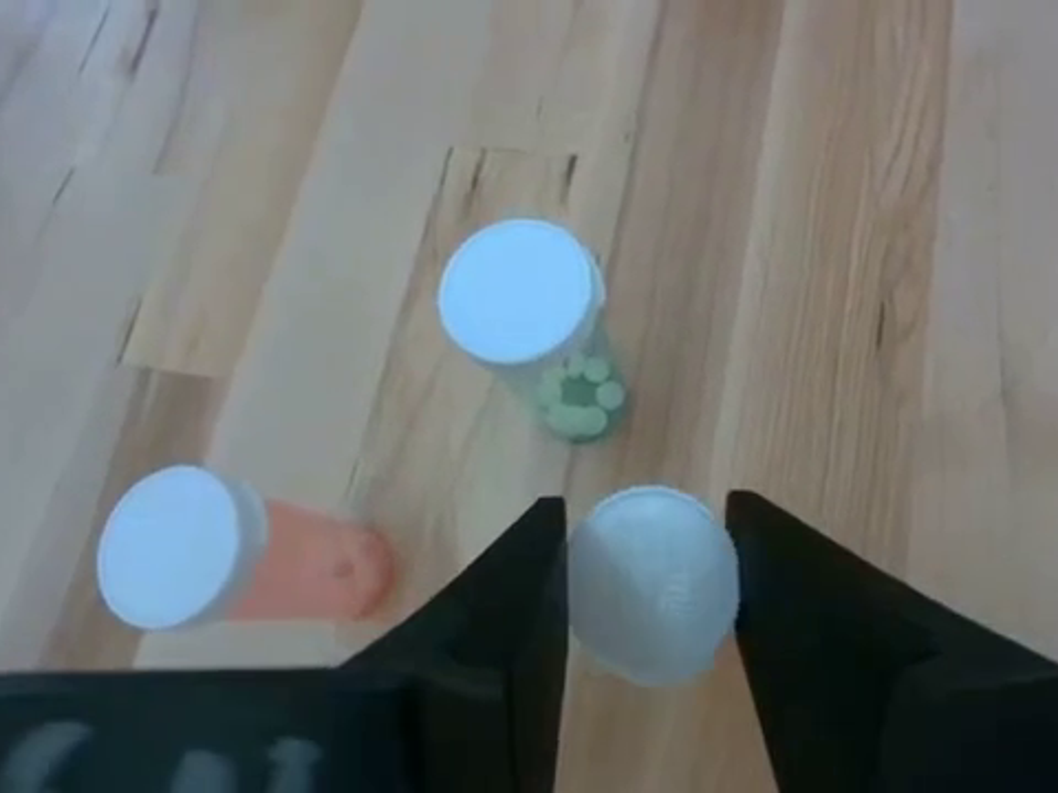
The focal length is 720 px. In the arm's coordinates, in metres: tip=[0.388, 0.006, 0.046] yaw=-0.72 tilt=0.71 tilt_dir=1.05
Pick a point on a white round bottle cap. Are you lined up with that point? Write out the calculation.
White round bottle cap: at (653, 578)
Going straight down, the gripper lands at: (645, 528)
Gap right in the image ~ 0.002 m
Gap up in the image ~ -0.008 m
Image right, in the arm's axes = (cos(yaw), sin(yaw)) = (cos(-0.72), sin(-0.72)) = (0.752, -0.659)
Image up, in the arm's axes = (-sin(yaw), cos(yaw)) = (0.659, 0.752)
Move = gap right * image right + gap up * image up = 0.002 * (0.752, -0.659) + (-0.008) * (0.659, 0.752) = (-0.004, -0.007) m
Target = tip + move = (0.388, 0.006) + (-0.004, -0.007) = (0.384, -0.001) m
Distance to move = sqrt((-0.004)**2 + (-0.007)**2) = 0.008 m
Lined up (within 0.02 m)? 0.008 < 0.02, so yes
